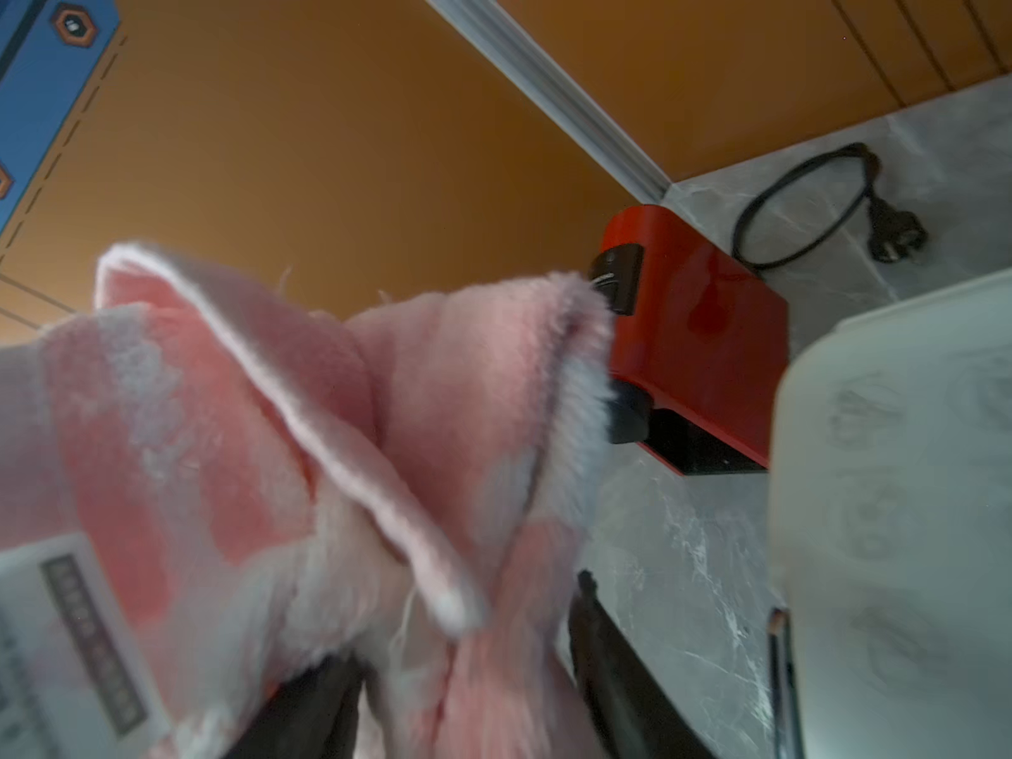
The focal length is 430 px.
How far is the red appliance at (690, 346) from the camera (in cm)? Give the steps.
True span ~ 24.1 cm
Edge pixels: (686, 222), (695, 474)
Apparent span = sqrt((695 - 686)**2 + (474 - 222)**2) = 252 px
Distance = focal length * true span / apparent span = 430 * 24.1 / 252 = 41.1 cm
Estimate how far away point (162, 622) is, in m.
0.064
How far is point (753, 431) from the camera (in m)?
0.377
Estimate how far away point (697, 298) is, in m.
0.388
